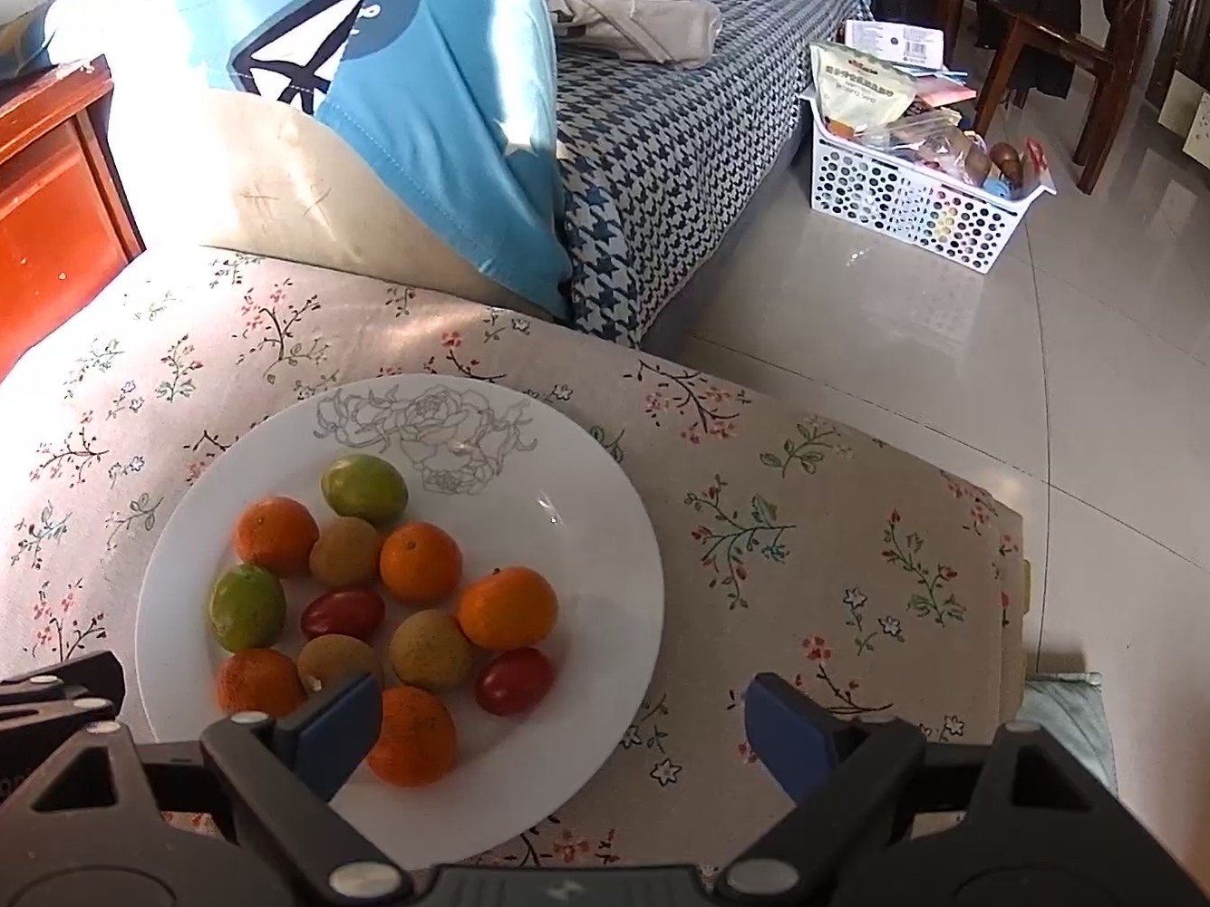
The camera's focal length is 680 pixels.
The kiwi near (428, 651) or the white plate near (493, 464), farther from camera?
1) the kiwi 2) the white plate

2) the white plate

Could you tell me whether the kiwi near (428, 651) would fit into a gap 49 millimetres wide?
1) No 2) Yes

2) Yes

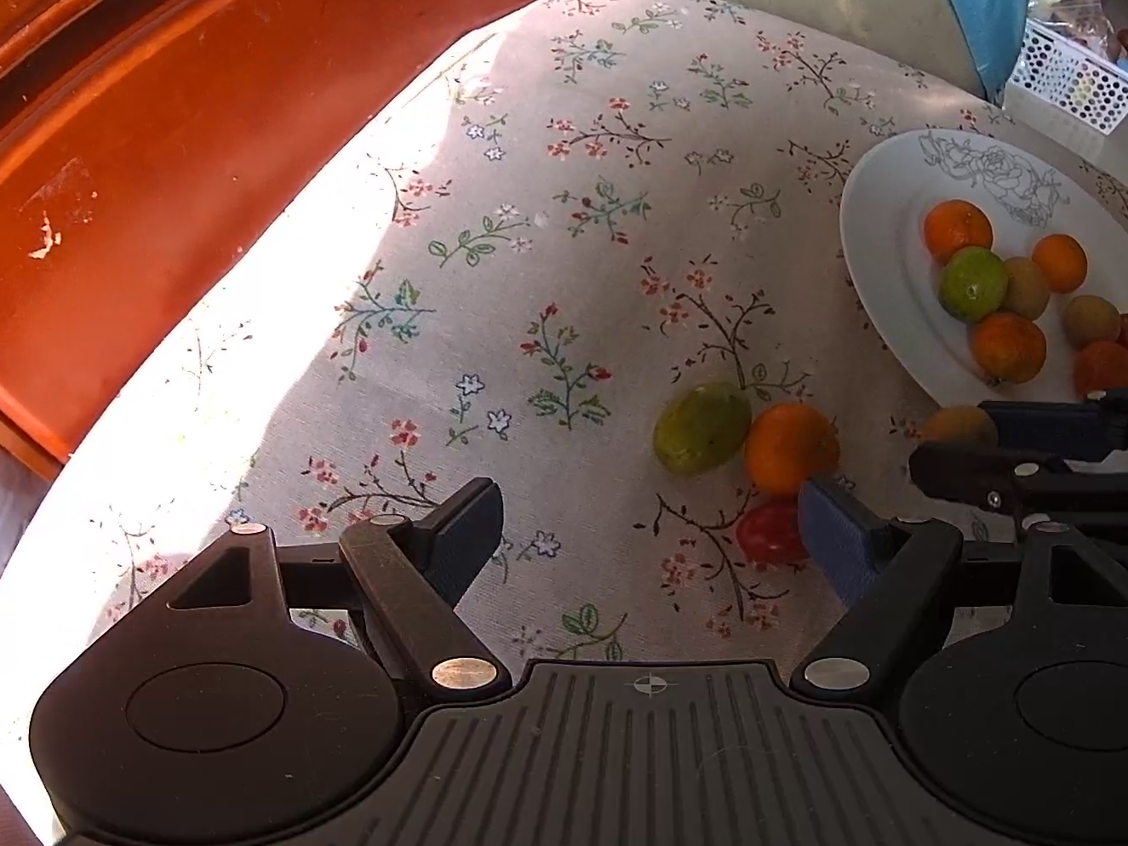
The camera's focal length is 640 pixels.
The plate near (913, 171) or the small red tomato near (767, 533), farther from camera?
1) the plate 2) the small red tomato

1) the plate

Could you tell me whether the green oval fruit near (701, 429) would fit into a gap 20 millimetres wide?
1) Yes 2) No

2) No

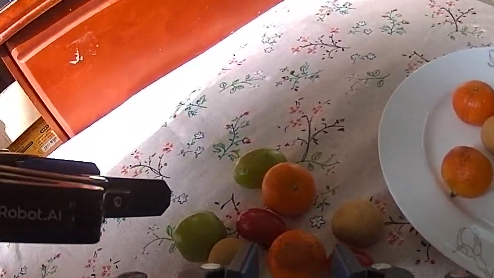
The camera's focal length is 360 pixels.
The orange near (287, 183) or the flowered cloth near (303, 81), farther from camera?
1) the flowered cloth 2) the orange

1) the flowered cloth

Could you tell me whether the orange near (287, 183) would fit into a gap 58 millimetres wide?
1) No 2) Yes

2) Yes

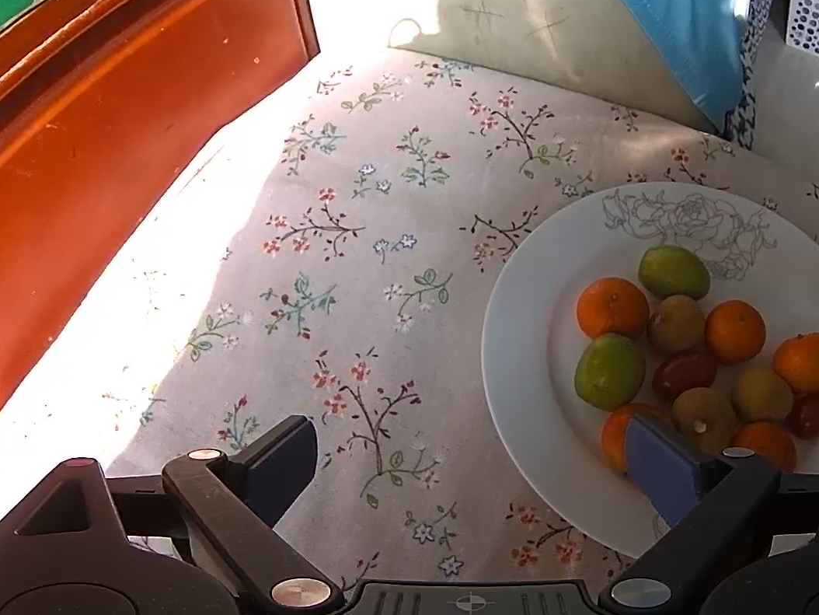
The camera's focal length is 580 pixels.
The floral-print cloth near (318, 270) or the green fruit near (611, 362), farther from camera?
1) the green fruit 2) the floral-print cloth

2) the floral-print cloth

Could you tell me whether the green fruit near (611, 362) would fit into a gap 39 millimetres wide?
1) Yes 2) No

1) Yes

